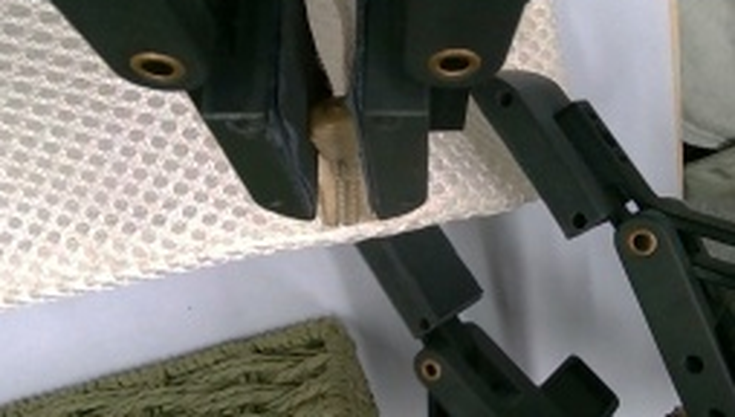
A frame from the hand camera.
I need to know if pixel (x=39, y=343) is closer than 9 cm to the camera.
No.

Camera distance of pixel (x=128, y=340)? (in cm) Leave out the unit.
20.5

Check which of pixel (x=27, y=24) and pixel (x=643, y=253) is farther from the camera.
pixel (x=27, y=24)

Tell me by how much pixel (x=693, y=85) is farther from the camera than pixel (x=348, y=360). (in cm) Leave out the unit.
7.4

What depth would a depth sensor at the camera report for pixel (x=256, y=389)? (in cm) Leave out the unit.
18.6

